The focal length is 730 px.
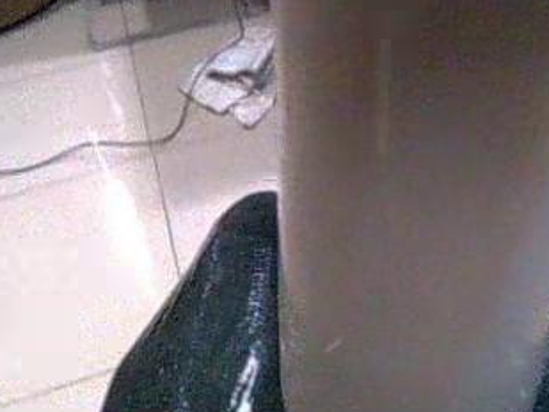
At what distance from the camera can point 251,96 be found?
1.439 metres

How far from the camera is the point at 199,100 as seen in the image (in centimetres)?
147.0

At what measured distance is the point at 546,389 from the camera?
6.0 cm

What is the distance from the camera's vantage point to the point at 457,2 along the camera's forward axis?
45mm

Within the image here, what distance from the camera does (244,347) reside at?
0.201ft

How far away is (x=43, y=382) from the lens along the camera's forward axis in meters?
1.005

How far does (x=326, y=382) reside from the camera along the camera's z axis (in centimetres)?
5.6

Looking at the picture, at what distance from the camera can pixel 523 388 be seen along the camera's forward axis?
56 mm
